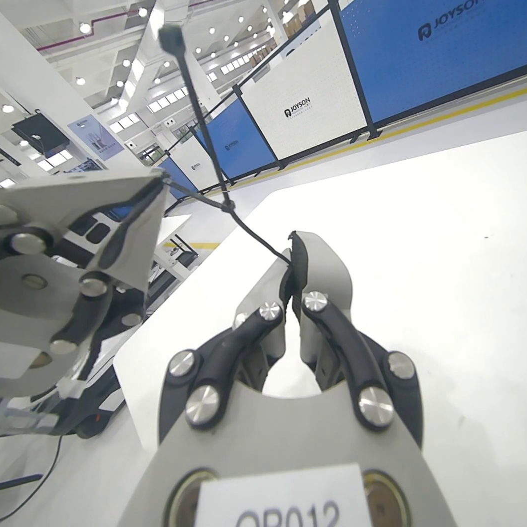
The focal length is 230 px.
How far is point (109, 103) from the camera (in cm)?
475.9
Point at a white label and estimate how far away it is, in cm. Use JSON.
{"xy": [328, 496], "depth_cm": 4.3}
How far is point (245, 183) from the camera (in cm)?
344.7
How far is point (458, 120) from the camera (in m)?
1.620
